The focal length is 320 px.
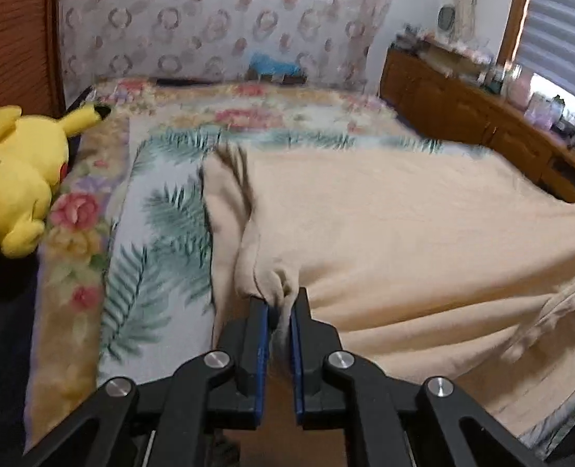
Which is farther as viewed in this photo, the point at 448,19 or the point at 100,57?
the point at 448,19

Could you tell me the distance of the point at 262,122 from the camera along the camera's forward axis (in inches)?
43.82

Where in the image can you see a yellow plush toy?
(1, 192)

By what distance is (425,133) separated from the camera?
1.868m

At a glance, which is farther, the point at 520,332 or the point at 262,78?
the point at 262,78

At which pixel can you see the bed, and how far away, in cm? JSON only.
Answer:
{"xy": [157, 286], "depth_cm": 22.2}

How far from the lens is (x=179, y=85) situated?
4.142 ft

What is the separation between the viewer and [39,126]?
0.488m

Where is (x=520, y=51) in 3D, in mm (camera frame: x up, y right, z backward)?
(1140, 1521, -1402)

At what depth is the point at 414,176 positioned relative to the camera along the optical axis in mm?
387

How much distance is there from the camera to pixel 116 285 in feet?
0.700

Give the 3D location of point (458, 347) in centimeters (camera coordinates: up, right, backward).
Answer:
(-5.6, 8.3, -13.3)

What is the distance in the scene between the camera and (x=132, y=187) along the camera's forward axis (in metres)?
0.300

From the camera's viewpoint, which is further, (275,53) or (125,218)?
(275,53)

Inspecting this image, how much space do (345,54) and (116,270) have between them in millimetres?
2226

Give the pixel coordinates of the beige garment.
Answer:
(412, 244)

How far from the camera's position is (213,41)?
1.723 meters

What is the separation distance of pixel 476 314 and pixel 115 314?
0.734 ft

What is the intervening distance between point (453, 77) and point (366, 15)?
0.775m

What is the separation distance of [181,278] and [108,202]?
1.571 feet
